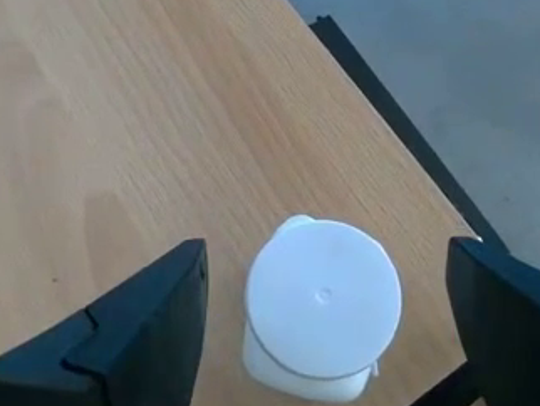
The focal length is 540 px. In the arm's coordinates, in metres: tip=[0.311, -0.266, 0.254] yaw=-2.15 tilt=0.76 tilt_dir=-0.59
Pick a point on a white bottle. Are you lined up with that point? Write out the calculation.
White bottle: pixel (324, 282)
Spot straight below the gripper: (325, 284)
Gap right in the image ≈ 0.000 m
Gap up in the image ≈ 0.000 m
Image right, in the arm's axes = (cos(yaw), sin(yaw)) = (cos(-2.15), sin(-2.15)) = (-0.547, -0.837)
Image up, in the arm's axes = (-sin(yaw), cos(yaw)) = (0.837, -0.547)
Move = gap right × image right + gap up × image up = 0.000 × (-0.547, -0.837) + 0.000 × (0.837, -0.547) = (0.000, 0.000) m
New position = tip + move = (0.311, -0.266) + (0.000, 0.000) = (0.311, -0.266) m
Distance to move = √(0.000² + 0.000²) = 0.000 m
Lined up (within 0.02 m)? 0.000 < 0.02, so yes
